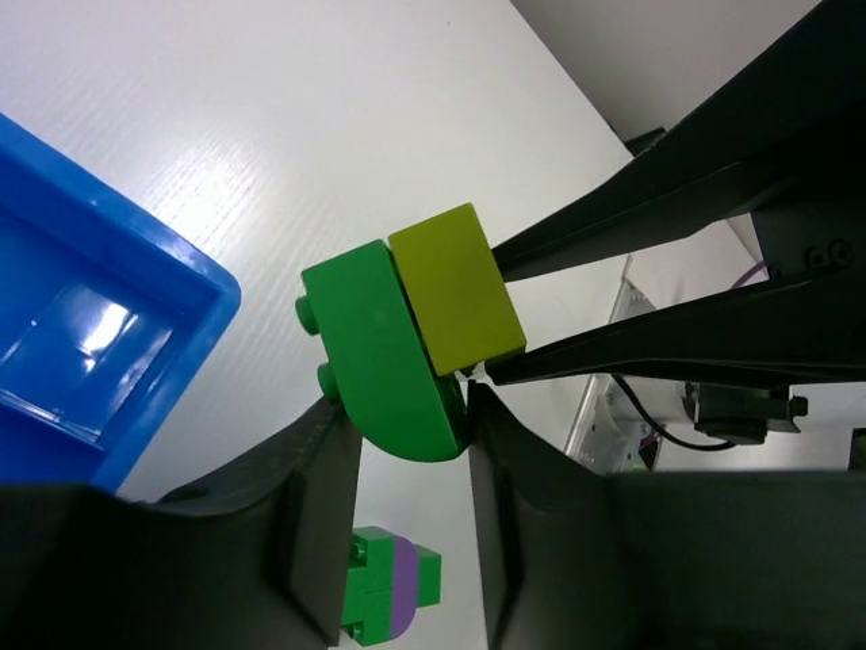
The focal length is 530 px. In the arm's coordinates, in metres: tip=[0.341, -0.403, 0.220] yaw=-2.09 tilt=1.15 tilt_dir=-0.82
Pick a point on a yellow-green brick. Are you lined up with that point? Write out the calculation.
Yellow-green brick: pixel (443, 256)
Spot straight below the gripper: (235, 410)
Gap right in the image ~ -0.019 m (measured parallel to the ground, though from here the point appears right of the landing spot)
Gap up in the image ~ 0.025 m
Image right, in the arm's axes = (cos(yaw), sin(yaw)) = (cos(-2.09), sin(-2.09)) = (-0.496, -0.868)
Image up, in the arm's axes = (-sin(yaw), cos(yaw)) = (0.868, -0.496)
Move = gap right * image right + gap up * image up = -0.019 * (-0.496, -0.868) + 0.025 * (0.868, -0.496) = (0.031, 0.004) m
Goal = tip + move = (0.341, -0.403) + (0.031, 0.004) = (0.372, -0.399) m
Length of the move = sqrt(0.031**2 + 0.004**2) = 0.031 m
Lined up (within 0.02 m)? 0.031 >= 0.02, so no
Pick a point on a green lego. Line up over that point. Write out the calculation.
Green lego: pixel (407, 409)
Spot straight below the gripper: (235, 410)
Gap right in the image ~ -0.024 m (measured parallel to the ground, though from here the point appears right of the landing spot)
Gap up in the image ~ -0.006 m
Image right, in the arm's axes = (cos(yaw), sin(yaw)) = (cos(-2.09), sin(-2.09)) = (-0.496, -0.868)
Image up, in the arm's axes = (-sin(yaw), cos(yaw)) = (0.868, -0.496)
Move = gap right * image right + gap up * image up = -0.024 * (-0.496, -0.868) + (-0.006) * (0.868, -0.496) = (0.007, 0.024) m
Goal = tip + move = (0.341, -0.403) + (0.007, 0.024) = (0.348, -0.379) m
Length of the move = sqrt(0.007**2 + 0.024**2) = 0.025 m
Lined up before moving (within 0.02 m)? 0.025 >= 0.02, so no
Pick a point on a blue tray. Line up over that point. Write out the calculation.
Blue tray: pixel (115, 310)
Spot straight below the gripper: (235, 410)
Gap right in the image ~ -0.068 m
Gap up in the image ~ 0.052 m
Image right, in the arm's axes = (cos(yaw), sin(yaw)) = (cos(-2.09), sin(-2.09)) = (-0.496, -0.868)
Image up, in the arm's axes = (-sin(yaw), cos(yaw)) = (0.868, -0.496)
Move = gap right * image right + gap up * image up = -0.068 * (-0.496, -0.868) + 0.052 * (0.868, -0.496) = (0.079, 0.033) m
Goal = tip + move = (0.341, -0.403) + (0.079, 0.033) = (0.420, -0.370) m
Length of the move = sqrt(0.079**2 + 0.033**2) = 0.086 m
Lined up before moving (within 0.02 m)? 0.086 >= 0.02, so no
